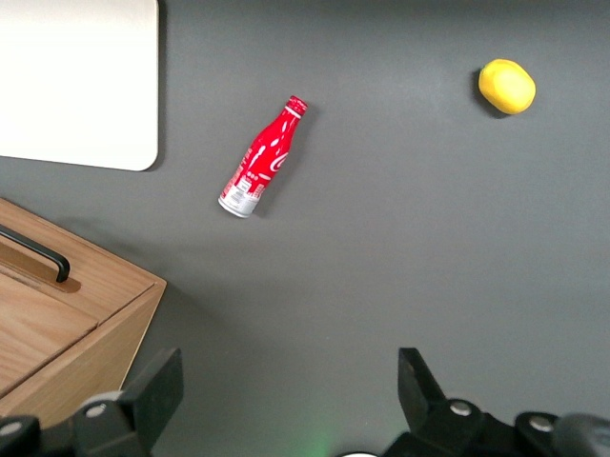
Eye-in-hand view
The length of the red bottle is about 18.8 cm.
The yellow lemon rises 4.9 cm from the tabletop.
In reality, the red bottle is 4.9 cm wide.
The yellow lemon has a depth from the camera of 47.3 cm.
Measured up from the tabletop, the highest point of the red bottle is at 5.4 cm.
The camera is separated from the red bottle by 50.7 cm.
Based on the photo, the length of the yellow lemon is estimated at 7.9 cm.
